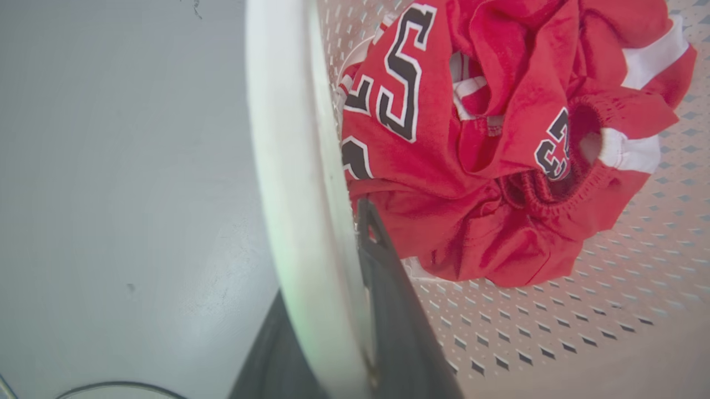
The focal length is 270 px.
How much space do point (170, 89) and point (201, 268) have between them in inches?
10.36

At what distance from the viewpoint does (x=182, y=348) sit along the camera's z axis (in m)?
0.40

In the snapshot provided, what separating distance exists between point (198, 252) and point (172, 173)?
0.12 metres

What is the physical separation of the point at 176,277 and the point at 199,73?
0.30 metres

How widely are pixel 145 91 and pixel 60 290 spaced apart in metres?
0.33

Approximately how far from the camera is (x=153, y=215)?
0.39 metres

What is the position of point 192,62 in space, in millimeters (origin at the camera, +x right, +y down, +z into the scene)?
(-231, -183, 380)

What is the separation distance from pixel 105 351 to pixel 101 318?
5.5 centimetres

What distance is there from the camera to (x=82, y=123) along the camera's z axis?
372 mm

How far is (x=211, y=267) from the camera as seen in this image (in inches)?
15.57

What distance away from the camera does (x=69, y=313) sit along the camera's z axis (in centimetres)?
38.6

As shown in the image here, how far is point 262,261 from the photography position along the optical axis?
15.79 inches

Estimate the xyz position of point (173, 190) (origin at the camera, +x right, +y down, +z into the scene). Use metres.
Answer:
(-0.260, -0.001, 0.386)

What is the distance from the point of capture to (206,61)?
0.38 meters

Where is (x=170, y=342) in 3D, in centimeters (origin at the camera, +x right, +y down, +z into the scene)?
(-27.9, 23.1, 40.0)

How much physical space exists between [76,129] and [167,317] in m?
0.30

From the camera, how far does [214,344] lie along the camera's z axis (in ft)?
1.33

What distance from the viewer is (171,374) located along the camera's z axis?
1.328 ft
